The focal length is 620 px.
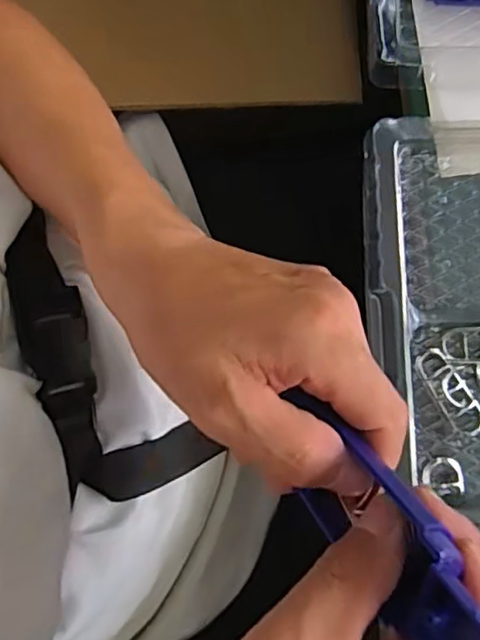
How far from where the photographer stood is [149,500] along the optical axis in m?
0.358

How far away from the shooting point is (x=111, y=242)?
27.1 cm

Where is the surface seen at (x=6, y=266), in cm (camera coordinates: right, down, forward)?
(-11.4, -2.9, 32.2)

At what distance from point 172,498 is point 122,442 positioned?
4.8cm

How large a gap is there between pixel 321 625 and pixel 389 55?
0.294m

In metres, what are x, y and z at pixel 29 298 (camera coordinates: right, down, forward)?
(-0.105, -0.014, 0.330)

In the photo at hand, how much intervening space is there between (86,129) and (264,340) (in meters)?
0.150

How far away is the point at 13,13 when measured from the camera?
345mm

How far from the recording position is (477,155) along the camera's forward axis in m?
0.360

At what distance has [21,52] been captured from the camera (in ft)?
1.085

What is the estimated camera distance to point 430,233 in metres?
0.364

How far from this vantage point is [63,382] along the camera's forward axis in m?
0.336

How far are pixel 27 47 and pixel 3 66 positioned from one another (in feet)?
0.058

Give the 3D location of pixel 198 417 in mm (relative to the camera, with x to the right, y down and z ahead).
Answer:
(-14, 34, 240)

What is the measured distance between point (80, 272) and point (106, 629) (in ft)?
0.677

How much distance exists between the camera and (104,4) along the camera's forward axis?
0.586m

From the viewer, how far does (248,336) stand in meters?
0.234

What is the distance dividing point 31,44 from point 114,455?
22.7cm
